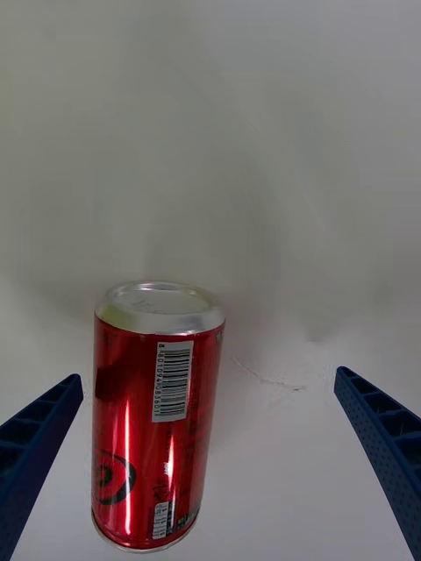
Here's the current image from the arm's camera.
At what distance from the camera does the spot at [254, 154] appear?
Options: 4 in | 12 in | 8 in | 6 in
6 in

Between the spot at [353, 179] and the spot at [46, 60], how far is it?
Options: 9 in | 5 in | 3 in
5 in

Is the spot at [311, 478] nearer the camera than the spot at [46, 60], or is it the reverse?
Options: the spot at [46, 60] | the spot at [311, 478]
the spot at [46, 60]

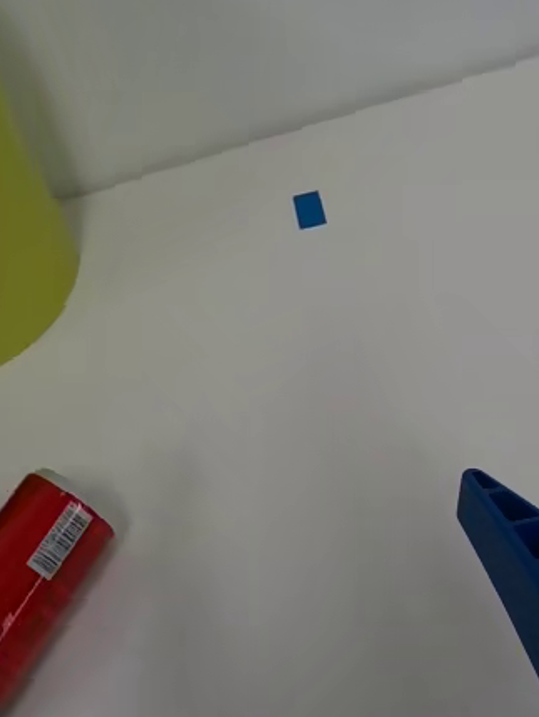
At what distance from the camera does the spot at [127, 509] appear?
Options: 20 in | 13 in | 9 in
13 in

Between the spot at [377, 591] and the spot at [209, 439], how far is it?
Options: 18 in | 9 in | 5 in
5 in

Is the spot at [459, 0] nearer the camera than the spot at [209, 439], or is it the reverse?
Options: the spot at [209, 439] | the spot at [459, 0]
the spot at [209, 439]

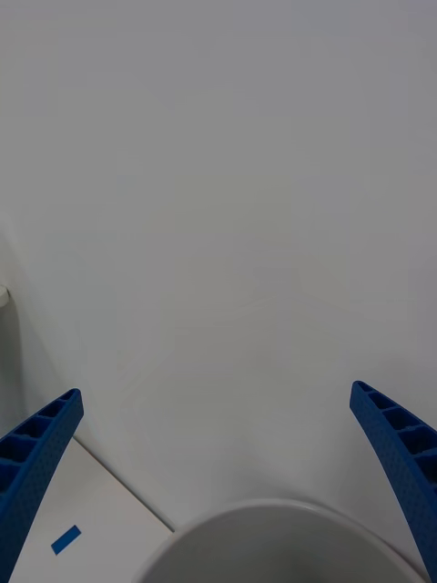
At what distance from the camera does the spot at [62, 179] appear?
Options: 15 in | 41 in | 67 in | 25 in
15 in

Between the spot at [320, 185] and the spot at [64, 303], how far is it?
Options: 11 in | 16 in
16 in

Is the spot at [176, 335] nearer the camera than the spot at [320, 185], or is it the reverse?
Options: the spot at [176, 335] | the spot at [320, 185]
the spot at [320, 185]

